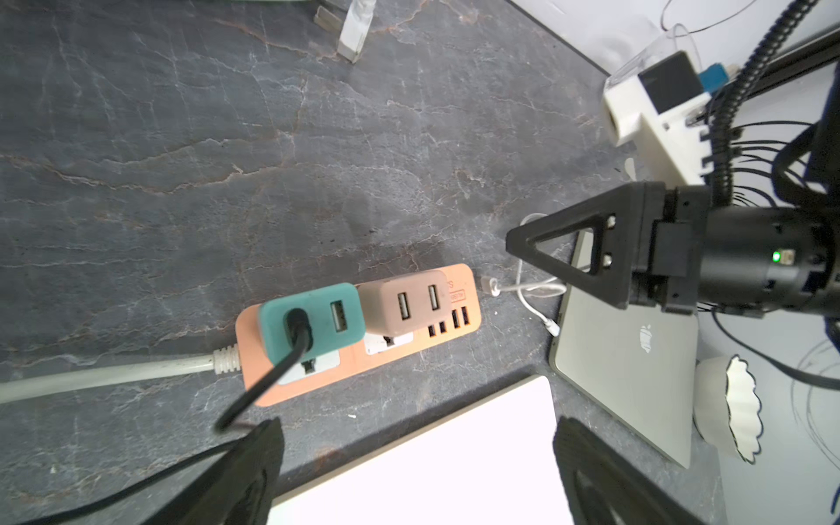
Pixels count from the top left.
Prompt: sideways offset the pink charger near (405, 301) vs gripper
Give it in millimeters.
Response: 6 mm left

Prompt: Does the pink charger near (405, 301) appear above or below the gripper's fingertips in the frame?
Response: Above

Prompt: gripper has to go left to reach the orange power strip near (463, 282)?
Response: Nope

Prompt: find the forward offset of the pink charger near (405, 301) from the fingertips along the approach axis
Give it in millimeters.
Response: 61 mm

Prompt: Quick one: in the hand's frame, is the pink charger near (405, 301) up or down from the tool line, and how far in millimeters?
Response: 6 mm up

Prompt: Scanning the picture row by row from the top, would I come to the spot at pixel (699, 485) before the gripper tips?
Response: Nope

